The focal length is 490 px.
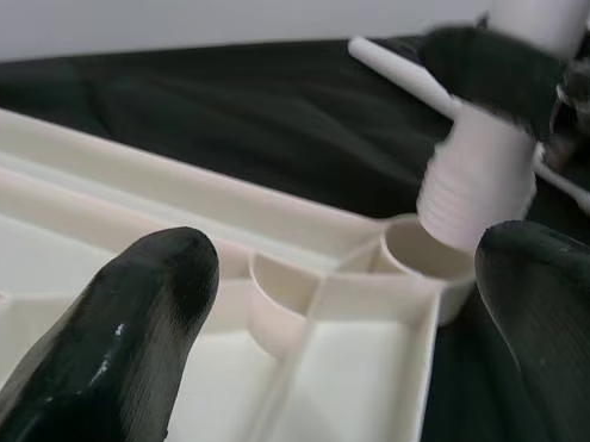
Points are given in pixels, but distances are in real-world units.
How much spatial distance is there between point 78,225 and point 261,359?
0.395ft

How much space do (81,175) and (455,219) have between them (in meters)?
0.23

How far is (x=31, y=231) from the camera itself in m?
0.25

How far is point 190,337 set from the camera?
0.09 m

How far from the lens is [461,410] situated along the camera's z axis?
201 millimetres

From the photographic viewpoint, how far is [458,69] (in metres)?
0.17

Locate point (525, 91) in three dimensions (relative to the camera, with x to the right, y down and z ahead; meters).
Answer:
(0.075, -0.042, 0.155)

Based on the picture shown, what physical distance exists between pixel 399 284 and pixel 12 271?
176 millimetres

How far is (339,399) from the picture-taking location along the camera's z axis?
0.18m

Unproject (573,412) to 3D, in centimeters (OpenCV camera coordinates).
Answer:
(4.0, 2.7, 6.8)

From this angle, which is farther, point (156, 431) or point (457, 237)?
point (457, 237)

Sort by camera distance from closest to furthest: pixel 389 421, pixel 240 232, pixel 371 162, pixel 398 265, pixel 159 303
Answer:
pixel 159 303, pixel 389 421, pixel 398 265, pixel 240 232, pixel 371 162

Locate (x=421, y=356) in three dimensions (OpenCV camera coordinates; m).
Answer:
(0.050, 0.054, 0.193)

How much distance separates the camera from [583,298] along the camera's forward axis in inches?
2.71

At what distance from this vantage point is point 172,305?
76mm

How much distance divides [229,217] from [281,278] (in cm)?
7.3

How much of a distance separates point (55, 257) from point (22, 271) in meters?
0.02

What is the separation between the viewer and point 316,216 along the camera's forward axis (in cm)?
25.7

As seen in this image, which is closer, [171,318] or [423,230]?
[171,318]

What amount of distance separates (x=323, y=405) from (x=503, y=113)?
0.402 feet

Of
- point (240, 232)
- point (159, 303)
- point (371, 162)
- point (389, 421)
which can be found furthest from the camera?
point (371, 162)

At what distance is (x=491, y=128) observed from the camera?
0.595 feet
